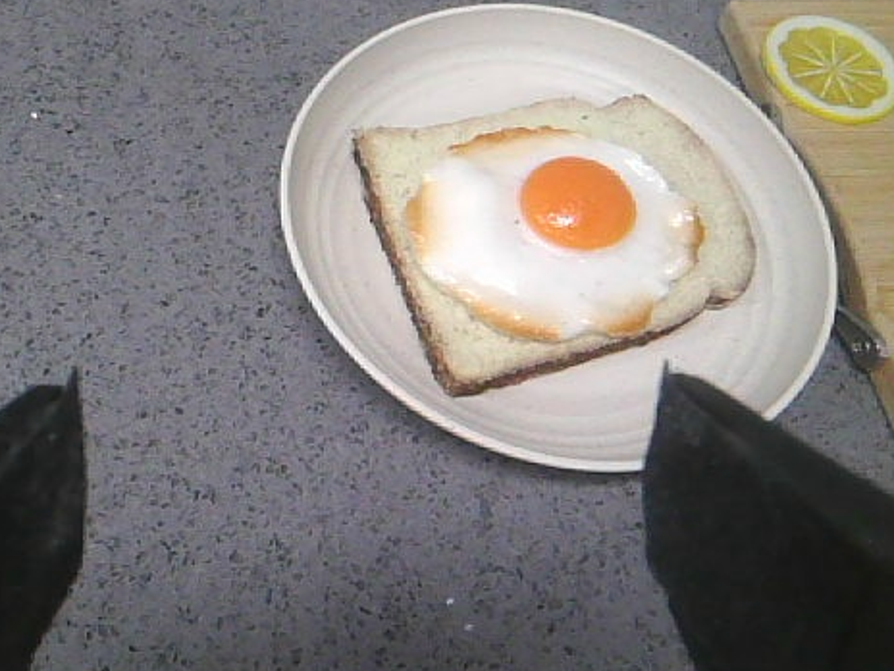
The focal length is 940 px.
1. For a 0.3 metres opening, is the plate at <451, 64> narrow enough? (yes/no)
Yes
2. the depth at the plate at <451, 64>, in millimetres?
393 millimetres
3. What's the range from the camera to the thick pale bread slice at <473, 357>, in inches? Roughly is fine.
12 inches
